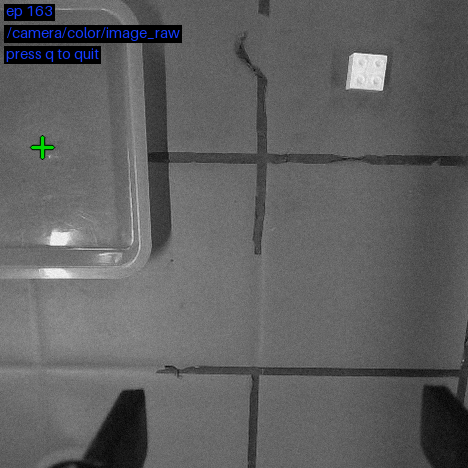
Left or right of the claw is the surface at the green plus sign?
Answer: Left.
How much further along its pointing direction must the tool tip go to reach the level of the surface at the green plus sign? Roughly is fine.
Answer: 31 cm.
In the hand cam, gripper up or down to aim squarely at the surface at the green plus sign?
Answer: Up.
